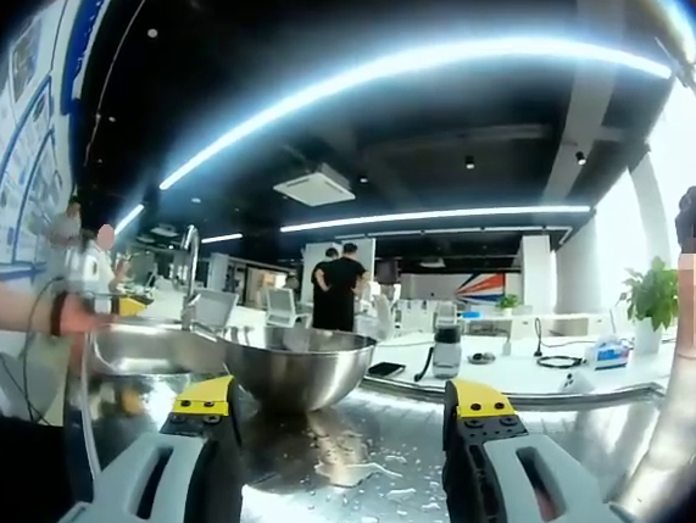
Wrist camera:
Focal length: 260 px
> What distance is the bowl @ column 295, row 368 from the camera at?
22.5 cm
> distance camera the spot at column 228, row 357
23.5 cm
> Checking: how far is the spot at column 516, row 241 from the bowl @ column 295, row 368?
546.6 cm
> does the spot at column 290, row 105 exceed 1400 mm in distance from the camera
yep
